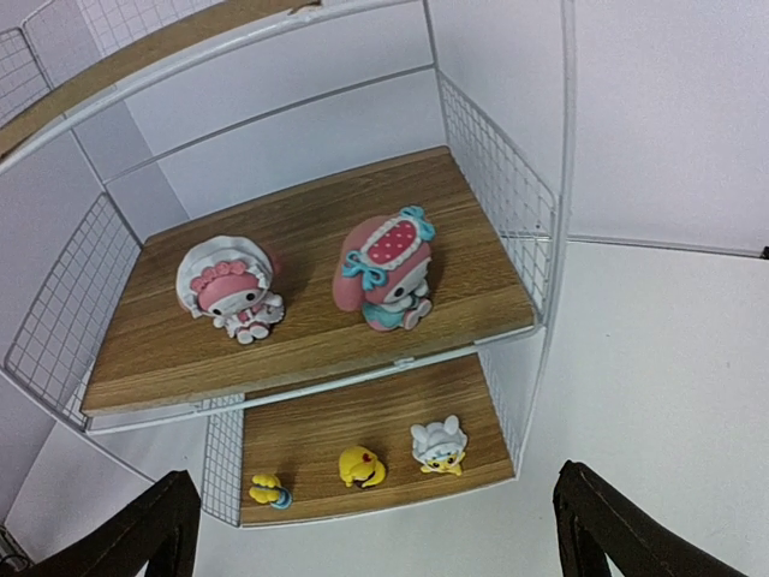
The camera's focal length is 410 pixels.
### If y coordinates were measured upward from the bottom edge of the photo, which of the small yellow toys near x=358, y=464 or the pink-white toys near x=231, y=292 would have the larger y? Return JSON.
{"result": "the pink-white toys"}

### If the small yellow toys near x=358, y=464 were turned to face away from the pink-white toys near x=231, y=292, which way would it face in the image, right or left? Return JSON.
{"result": "right"}

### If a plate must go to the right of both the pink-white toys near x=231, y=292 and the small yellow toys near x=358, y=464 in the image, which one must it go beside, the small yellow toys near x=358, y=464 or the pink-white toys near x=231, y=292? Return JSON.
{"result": "the small yellow toys"}

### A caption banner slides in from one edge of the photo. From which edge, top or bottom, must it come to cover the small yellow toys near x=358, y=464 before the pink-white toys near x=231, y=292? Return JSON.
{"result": "bottom"}

